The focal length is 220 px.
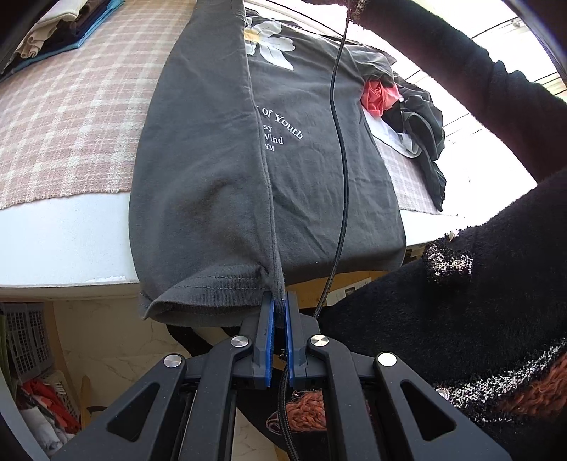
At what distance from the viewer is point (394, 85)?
0.378 m

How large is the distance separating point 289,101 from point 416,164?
0.406 m

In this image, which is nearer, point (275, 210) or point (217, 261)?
point (217, 261)

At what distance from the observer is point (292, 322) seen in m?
0.088

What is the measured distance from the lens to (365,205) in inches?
11.14

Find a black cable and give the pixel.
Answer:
(345,178)

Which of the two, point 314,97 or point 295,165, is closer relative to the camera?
point 295,165

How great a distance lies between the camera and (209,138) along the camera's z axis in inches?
6.29

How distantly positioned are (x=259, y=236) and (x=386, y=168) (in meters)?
0.304

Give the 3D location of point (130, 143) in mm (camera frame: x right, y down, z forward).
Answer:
(-136, -87, 147)

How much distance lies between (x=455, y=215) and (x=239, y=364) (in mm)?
842

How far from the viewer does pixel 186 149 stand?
0.157 m

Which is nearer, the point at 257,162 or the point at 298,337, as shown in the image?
the point at 298,337

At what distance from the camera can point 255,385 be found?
6.2 centimetres

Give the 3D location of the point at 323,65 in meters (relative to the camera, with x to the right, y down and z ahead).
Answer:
(0.082, -0.345, 0.322)

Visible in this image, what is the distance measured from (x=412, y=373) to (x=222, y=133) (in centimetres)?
19.4

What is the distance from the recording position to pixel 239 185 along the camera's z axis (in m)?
0.144

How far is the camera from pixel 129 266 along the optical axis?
0.132 meters

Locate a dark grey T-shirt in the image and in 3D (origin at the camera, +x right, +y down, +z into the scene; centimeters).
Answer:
[312, 159], at (3.5, -9.5, 24.3)
